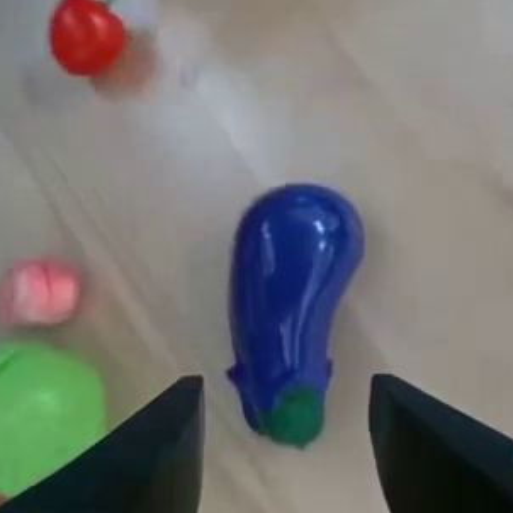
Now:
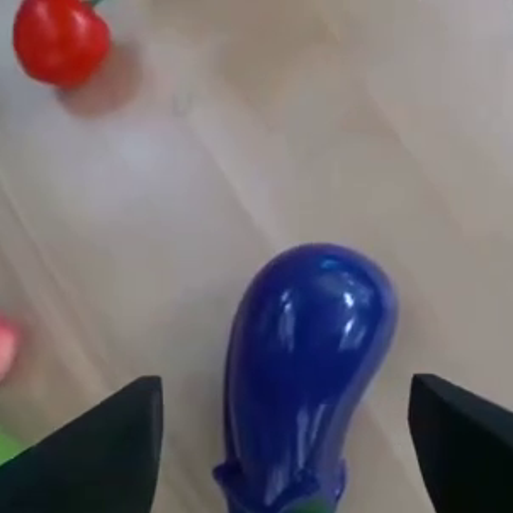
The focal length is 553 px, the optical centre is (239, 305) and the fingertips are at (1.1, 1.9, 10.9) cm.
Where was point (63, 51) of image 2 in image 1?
[88, 49]
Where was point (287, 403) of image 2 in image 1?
[274, 312]
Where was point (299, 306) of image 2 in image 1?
[277, 234]
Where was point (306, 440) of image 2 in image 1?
[292, 341]
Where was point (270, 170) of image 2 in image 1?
[263, 124]
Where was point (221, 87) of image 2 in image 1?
[221, 59]
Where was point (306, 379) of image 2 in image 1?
[288, 292]
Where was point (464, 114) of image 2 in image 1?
[429, 56]
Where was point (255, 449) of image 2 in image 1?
[252, 351]
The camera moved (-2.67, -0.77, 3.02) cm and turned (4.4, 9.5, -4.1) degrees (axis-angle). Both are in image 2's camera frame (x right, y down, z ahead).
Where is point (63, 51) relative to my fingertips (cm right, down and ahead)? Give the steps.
Match in image 1: (88, 49)
Lens distortion: small
Without the rotation = (88, 49) rotated by (-4.4, -9.5, 4.1) degrees = (9, 72)
Disparity in x = 9 - 63 = -54 px
Pixels from centre = 9 - 239 = -230 px
Depth = (focal length * move right - pixels from centre * move ahead) / disparity = (553 * (-2.67) - (-230) * 3.02) / (-54) = (-1476.51 - (-694.6)) / (-54) = -781.91 / (-54) = 14.5 cm
Right of the camera = (x - centre x) * depth / focal length = (63 - 239) * 14.5 / 553 = -4.6 cm
Down from the camera = (y - centre y) * depth / focal length = (51 - 305) * 14.5 / 553 = -6.7 cm
From the fingertips = (right, down, depth) - fingertips = (-4.6, -6.7, 14.5) - (1.1, 1.9, 10.9) = (-5.7, -8.6, 3.6) cm
Would closing now pinch that exact spot? no
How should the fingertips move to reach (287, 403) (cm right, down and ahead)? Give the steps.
Match in image 1: (274, 312)
Lens distortion: small
Without the rotation = (274, 312) rotated by (-4.4, -9.5, 4.1) degrees = (180, 354)
Disparity in x = 180 - 287 = -107 px
Pixels from centre = 180 - 239 = -59 px
Depth = (focal length * move right - pixels from centre * move ahead) / disparity = (553 * (-2.67) - (-59) * 3.02) / (-107) = (-1476.51 - (-178.18)) / (-107) = -1298.33 / (-107) = 12.1 cm
Right of the camera = (x - centre x) * depth / focal length = (287 - 239) * 12.1 / 553 = 1.1 cm
Down from the camera = (y - centre y) * depth / focal length = (403 - 305) * 12.1 / 553 = 2.1 cm
From the fingertips = (right, down, depth) - fingertips = (1.1, 2.1, 12.1) - (1.1, 1.9, 10.9) = (0.0, 0.2, 1.2) cm
Would closing now pinch that exact spot? maybe
